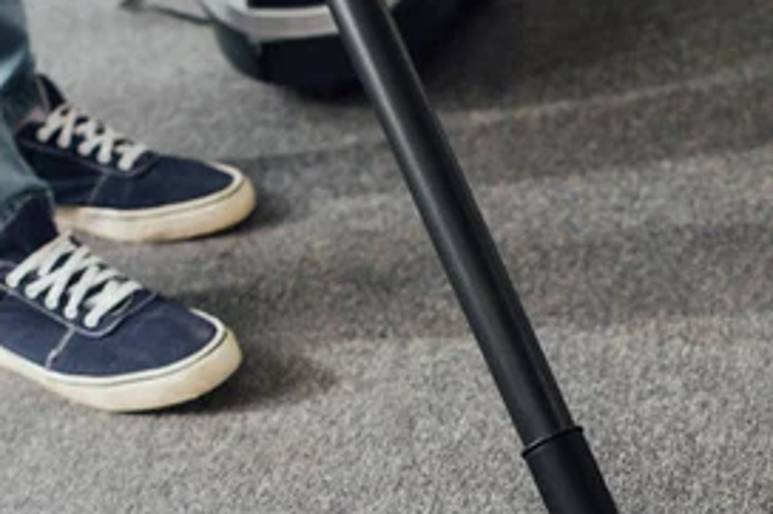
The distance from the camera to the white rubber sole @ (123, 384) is 2.1 m.
